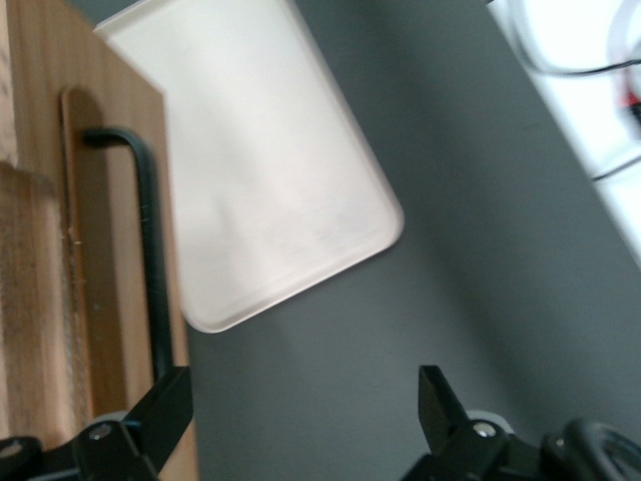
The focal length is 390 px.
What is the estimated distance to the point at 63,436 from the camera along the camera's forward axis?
166 millimetres

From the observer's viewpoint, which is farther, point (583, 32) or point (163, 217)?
point (583, 32)

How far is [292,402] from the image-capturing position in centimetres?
45.4

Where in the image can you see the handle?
(150, 242)

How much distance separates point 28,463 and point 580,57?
574 mm

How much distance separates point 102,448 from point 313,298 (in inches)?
14.41

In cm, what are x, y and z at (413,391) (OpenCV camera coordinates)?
(10.2, 17.4, 44.6)

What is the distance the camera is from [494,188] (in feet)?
1.462

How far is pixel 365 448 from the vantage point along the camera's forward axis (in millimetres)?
448

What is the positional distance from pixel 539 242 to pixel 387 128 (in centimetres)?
21.9

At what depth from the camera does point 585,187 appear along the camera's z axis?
441 millimetres

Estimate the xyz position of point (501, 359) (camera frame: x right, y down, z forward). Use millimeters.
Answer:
(203, 136, 441)

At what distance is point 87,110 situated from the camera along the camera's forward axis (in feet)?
0.698

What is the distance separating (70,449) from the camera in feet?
0.323

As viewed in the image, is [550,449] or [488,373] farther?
[488,373]

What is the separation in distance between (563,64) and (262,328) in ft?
1.535

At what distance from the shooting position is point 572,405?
0.436 m

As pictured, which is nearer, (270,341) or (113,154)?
(113,154)
